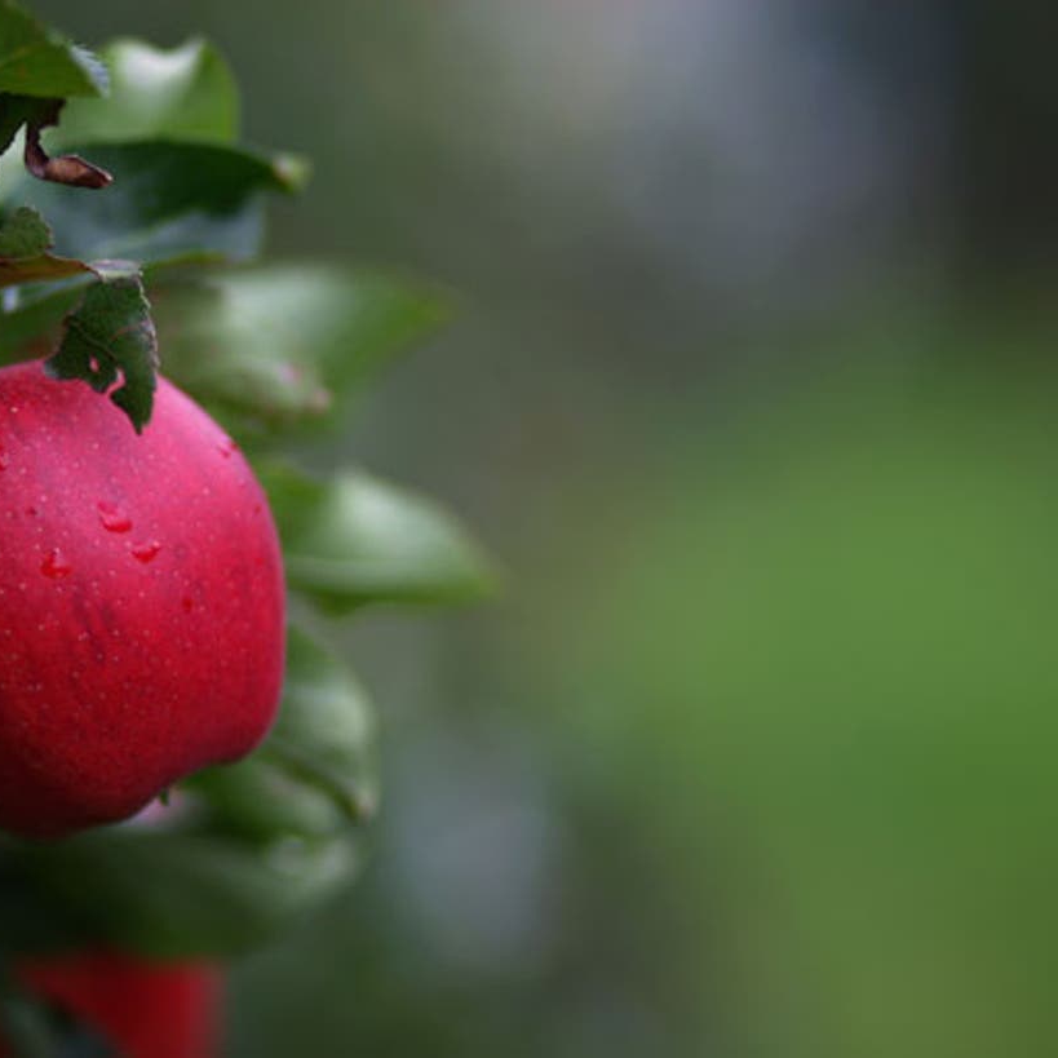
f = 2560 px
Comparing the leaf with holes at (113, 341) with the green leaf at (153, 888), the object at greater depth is the green leaf.
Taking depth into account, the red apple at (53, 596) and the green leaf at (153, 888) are 19 centimeters apart.
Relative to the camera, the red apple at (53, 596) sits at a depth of 38 centimeters.
